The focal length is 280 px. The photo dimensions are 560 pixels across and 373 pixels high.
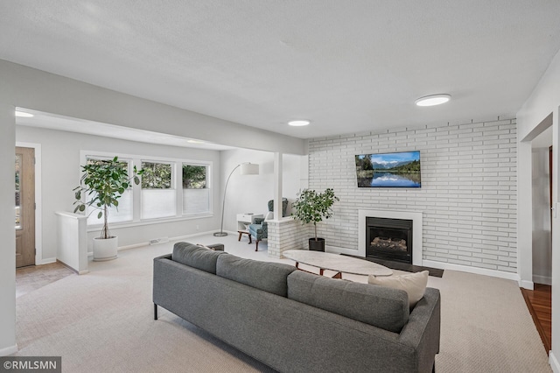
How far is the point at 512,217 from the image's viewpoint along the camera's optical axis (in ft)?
13.1

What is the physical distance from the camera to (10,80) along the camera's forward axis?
2.23 m

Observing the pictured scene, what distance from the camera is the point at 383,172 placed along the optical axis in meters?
5.02

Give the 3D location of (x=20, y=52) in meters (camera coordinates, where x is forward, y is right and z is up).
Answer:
(2.06, -1.94, 1.01)

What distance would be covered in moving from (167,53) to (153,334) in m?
2.44

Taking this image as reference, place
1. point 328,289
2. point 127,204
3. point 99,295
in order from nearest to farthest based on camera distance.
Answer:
point 328,289 < point 99,295 < point 127,204

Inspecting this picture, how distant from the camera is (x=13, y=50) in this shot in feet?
6.67

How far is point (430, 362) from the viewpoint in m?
1.71

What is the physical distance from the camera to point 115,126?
296cm

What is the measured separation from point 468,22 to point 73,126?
5516mm

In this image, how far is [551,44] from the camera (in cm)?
190

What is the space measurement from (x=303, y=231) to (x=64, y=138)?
16.0ft

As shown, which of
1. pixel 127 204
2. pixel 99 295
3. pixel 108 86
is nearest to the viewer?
pixel 108 86

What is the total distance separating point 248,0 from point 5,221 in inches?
101

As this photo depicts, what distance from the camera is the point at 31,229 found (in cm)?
478

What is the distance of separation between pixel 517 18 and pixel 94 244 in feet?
20.1

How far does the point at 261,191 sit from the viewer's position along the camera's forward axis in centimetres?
709

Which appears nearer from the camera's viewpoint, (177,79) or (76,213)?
(177,79)

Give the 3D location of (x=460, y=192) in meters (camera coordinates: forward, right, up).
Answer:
(4.39, 2.89, -0.09)

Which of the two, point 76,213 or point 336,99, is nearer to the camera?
point 336,99

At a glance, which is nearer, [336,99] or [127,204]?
[336,99]

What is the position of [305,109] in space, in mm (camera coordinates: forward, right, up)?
(3602, 338, 1002)

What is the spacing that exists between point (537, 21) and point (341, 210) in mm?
4211
